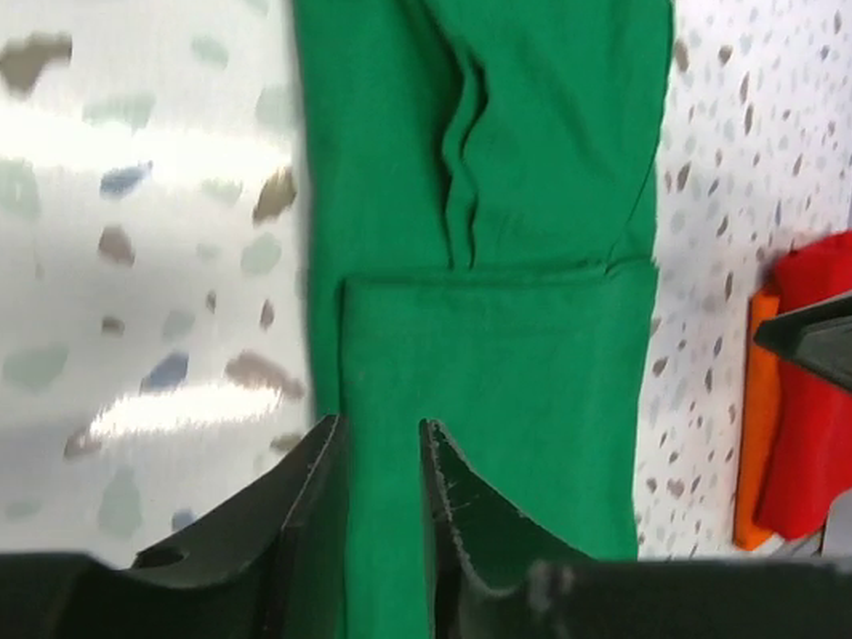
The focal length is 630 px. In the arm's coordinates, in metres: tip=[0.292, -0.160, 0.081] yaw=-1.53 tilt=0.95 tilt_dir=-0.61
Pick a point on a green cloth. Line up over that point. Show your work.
Green cloth: at (482, 72)
Going straight down, the gripper lands at: (243, 377)
Gap right in the image ≈ 0.091 m
Gap up in the image ≈ 0.107 m
Image right, in the arm's axes = (cos(yaw), sin(yaw)) = (cos(-1.53), sin(-1.53)) = (0.041, -0.999)
Image up, in the arm's axes = (-sin(yaw), cos(yaw)) = (0.999, 0.041)
Move = gap right * image right + gap up * image up = 0.091 * (0.041, -0.999) + 0.107 * (0.999, 0.041) = (0.111, -0.087) m
New position = tip + move = (0.292, -0.160) + (0.111, -0.087) = (0.403, -0.247) m
Distance to move = sqrt(0.111^2 + (-0.087)^2) = 0.141 m
Lined up already (within 0.02 m)? 0.141 >= 0.02, so no
